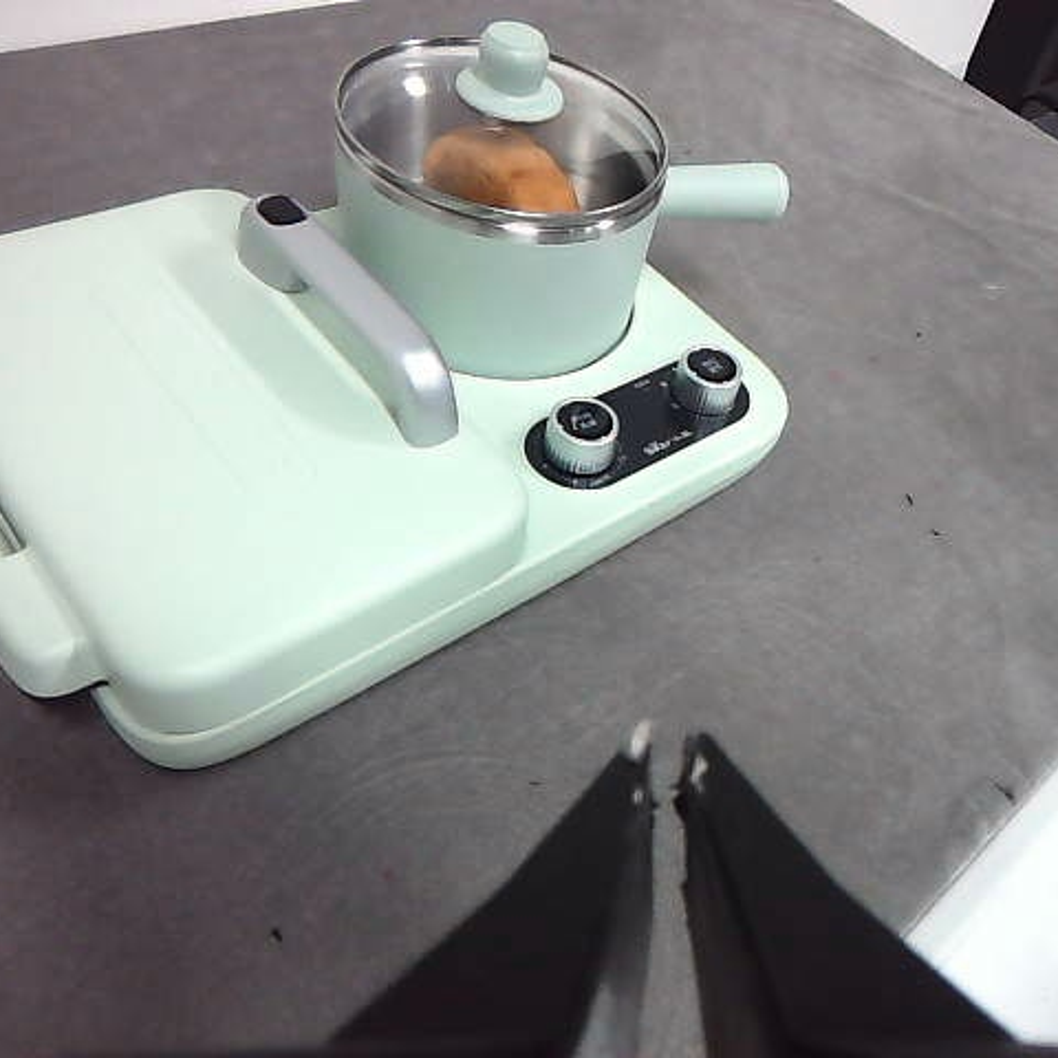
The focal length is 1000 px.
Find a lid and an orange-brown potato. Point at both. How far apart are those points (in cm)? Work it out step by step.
Lid: pixel (411, 93), depth ~ 48.6 cm
Orange-brown potato: pixel (492, 166), depth ~ 46.3 cm
Gap across the image ~ 6.1 cm
Depth gap = 48.6 - 46.3 = 2.3 cm
Straight-line distance = sqrt(gap across the image**2 + depth gap**2) = sqrt(6.1**2 + 2.3**2) = 6.5 cm
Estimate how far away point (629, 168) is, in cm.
49.2
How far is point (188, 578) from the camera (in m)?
0.348
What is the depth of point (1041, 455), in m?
0.644
